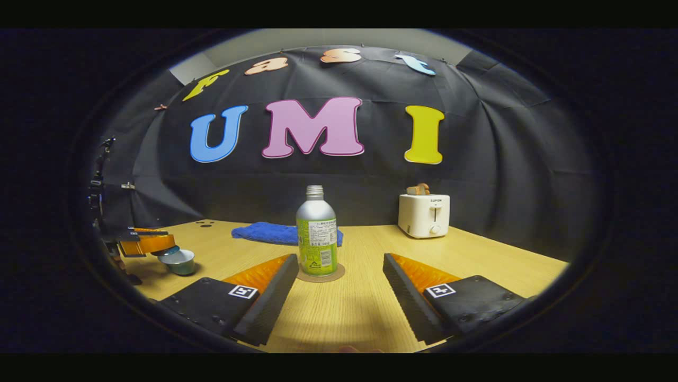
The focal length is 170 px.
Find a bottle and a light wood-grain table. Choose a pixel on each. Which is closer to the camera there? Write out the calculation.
Bottle: at (317, 230), depth ≈ 25.0 cm
Light wood-grain table: at (349, 312), depth ≈ 16.7 cm
Comparison: 16.7 < 25.0
Closer to the camera: light wood-grain table
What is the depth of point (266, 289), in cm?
8.2
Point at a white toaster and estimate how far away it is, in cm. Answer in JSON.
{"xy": [424, 215], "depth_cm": 45.0}
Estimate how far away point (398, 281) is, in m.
0.103
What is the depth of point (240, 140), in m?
0.537
